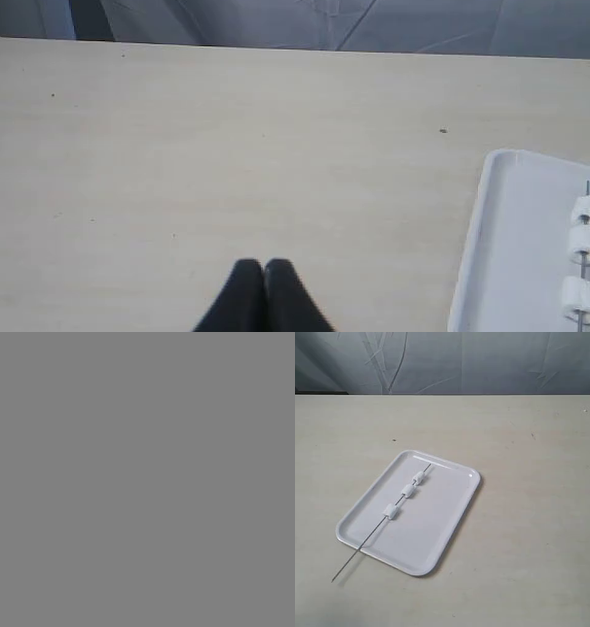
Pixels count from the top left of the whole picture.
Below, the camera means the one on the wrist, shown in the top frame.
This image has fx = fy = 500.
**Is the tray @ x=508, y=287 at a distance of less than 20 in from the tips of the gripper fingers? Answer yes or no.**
yes

